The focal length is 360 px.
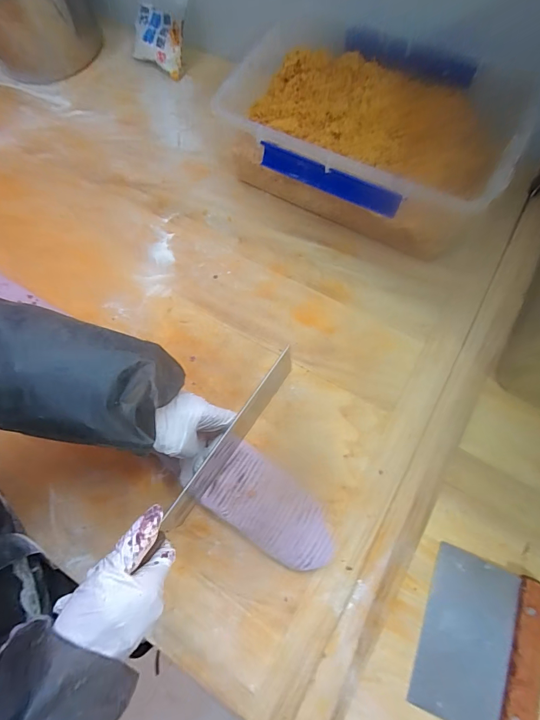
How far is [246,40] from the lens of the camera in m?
0.56

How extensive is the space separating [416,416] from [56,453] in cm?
43.9

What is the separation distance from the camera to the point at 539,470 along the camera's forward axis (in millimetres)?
414

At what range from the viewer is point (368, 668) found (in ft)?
1.18

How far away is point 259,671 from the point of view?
1.174ft

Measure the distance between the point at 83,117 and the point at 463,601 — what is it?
0.86 metres

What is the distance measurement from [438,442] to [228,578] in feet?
0.92

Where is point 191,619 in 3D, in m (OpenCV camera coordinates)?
(-0.081, 0.266, 0.373)

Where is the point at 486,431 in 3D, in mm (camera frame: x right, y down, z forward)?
(256, 85, 430)

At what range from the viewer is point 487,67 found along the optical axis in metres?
0.45

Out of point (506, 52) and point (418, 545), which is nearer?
point (418, 545)

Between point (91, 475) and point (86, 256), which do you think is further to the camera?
point (86, 256)

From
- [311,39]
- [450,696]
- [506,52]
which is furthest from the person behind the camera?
[311,39]

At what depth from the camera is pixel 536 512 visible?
40.1cm

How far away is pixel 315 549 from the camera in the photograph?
0.38m

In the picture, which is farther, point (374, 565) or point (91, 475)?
point (91, 475)

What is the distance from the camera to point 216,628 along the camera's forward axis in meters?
0.37

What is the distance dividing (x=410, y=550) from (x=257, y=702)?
0.21 metres

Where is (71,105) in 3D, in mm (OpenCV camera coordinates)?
(-341, -438, 602)

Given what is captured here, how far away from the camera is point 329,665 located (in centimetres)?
36.2

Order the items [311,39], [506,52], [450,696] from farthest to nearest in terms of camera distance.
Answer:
[311,39]
[506,52]
[450,696]

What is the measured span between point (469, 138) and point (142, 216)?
44.9 centimetres

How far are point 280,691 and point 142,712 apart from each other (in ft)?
3.07
